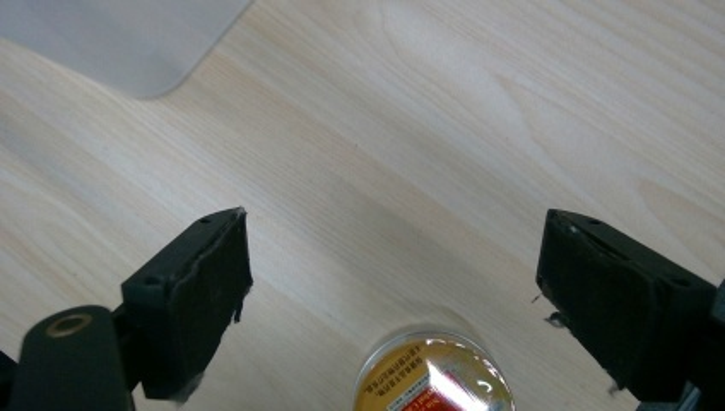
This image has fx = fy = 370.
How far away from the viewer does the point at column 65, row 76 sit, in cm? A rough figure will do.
19 cm
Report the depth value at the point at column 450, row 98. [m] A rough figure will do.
0.19 m
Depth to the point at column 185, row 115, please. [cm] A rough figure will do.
19 cm
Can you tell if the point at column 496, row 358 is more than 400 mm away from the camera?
no
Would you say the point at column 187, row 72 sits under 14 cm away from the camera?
no
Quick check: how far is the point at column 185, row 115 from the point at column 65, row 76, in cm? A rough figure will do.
7 cm
